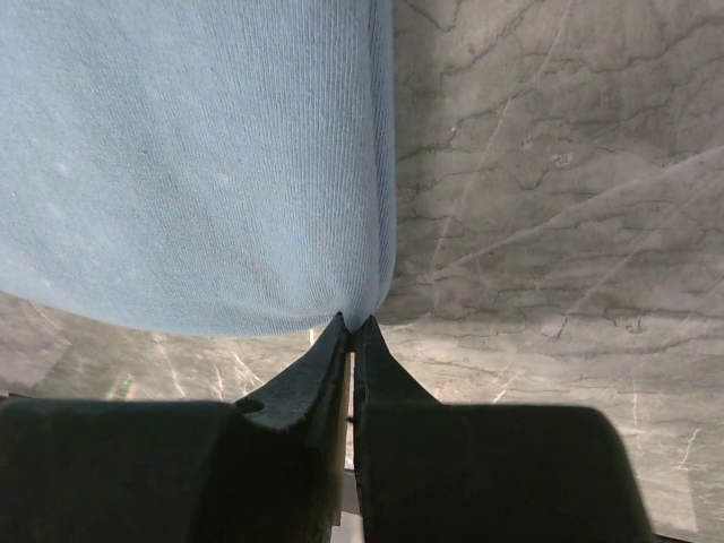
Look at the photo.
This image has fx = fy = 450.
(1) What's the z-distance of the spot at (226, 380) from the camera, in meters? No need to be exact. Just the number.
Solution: 0.24
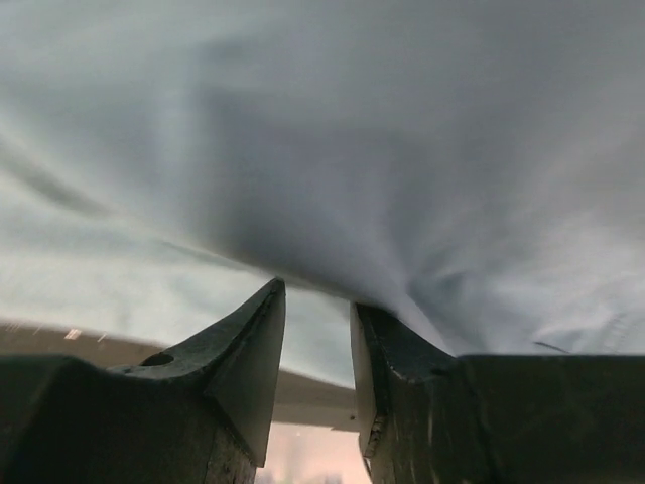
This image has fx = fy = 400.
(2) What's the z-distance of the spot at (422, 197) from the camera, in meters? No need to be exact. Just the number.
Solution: 0.13
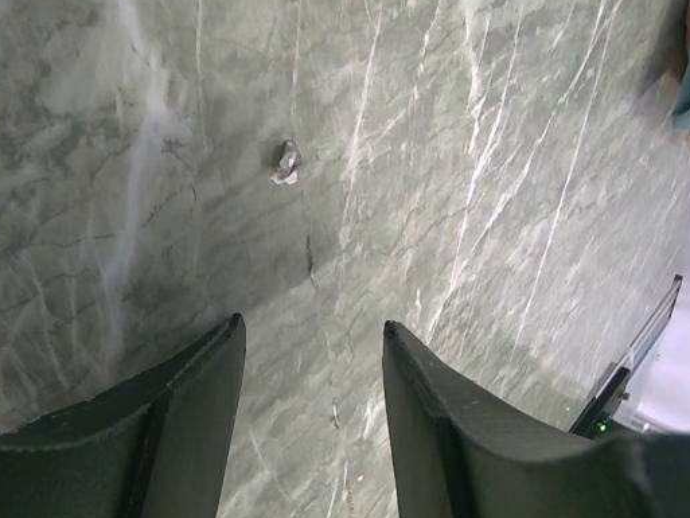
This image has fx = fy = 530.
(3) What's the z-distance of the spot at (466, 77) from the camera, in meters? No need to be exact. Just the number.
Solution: 0.19
